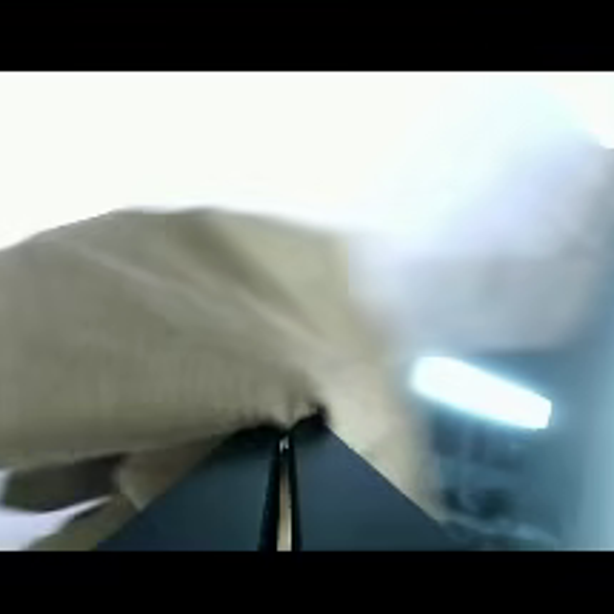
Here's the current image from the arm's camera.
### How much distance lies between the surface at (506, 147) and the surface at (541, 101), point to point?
Measured in 3D, the distance from the surface at (506, 147) to the surface at (541, 101) is 52 millimeters.

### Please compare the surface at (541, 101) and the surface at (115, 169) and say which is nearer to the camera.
Between the surface at (541, 101) and the surface at (115, 169), the one closer to the camera is the surface at (115, 169).

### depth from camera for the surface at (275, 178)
From the look of it, the surface at (275, 178) is 326 millimeters from the camera.

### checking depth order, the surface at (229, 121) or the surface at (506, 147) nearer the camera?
Of the surface at (229, 121) and the surface at (506, 147), the shallower in depth is the surface at (229, 121).

